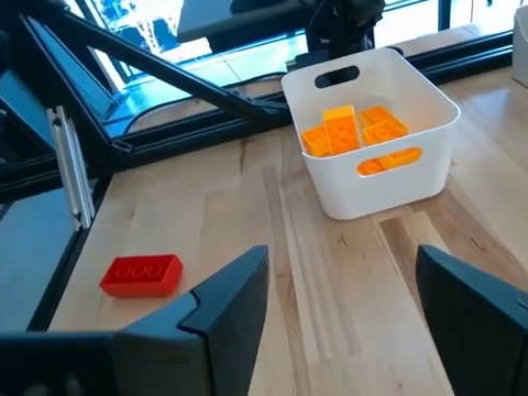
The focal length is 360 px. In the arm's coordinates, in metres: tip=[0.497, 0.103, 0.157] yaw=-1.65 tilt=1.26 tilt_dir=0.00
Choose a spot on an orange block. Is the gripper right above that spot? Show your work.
Orange block: at (339, 117)
Spot straight below the gripper: below the image
Error right in the image ≈ -0.002 m
Error up in the image ≈ 0.259 m
Image right, in the arm's axes = (cos(yaw), sin(yaw)) = (cos(-1.65), sin(-1.65)) = (-0.079, -0.997)
Image up, in the arm's axes = (-sin(yaw), cos(yaw)) = (0.997, -0.079)
Move = error right × image right + error up × image up = -0.002 × (-0.079, -0.997) + 0.259 × (0.997, -0.079) = (0.258, -0.018) m
Goal = tip + move = (0.497, 0.103) + (0.258, -0.018) = (0.755, 0.085) m
Distance to move = √(0.258² + (-0.018)²) = 0.259 m
Lined up (within 0.02 m)? 0.259 ≥ 0.02, so no
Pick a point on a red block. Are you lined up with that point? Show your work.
Red block: at (141, 275)
Spot straight below the gripper: below the image
Error right in the image ≈ -0.196 m
Error up in the image ≈ 0.127 m
Image right, in the arm's axes = (cos(yaw), sin(yaw)) = (cos(-1.65), sin(-1.65)) = (-0.079, -0.997)
Image up, in the arm's axes = (-sin(yaw), cos(yaw)) = (0.997, -0.079)
Move = error right × image right + error up × image up = -0.196 × (-0.079, -0.997) + 0.127 × (0.997, -0.079) = (0.142, 0.185) m
Goal = tip + move = (0.497, 0.103) + (0.142, 0.185) = (0.639, 0.288) m
Distance to move = √(0.142² + 0.185²) = 0.233 m
Lined up (within 0.02 m)? 0.233 ≥ 0.02, so no
